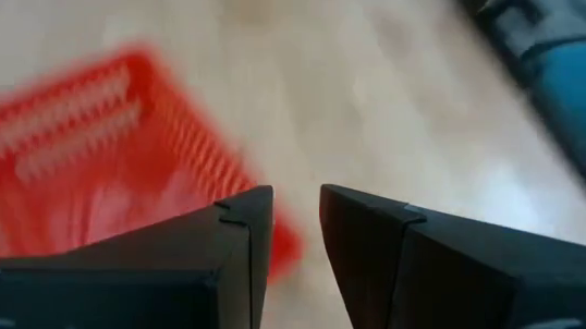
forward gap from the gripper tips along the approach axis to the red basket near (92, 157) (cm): 11.5
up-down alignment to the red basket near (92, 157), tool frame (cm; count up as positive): -3.0
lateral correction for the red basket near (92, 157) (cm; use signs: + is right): -12.0
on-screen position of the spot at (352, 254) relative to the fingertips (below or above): below
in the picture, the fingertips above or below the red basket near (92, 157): below
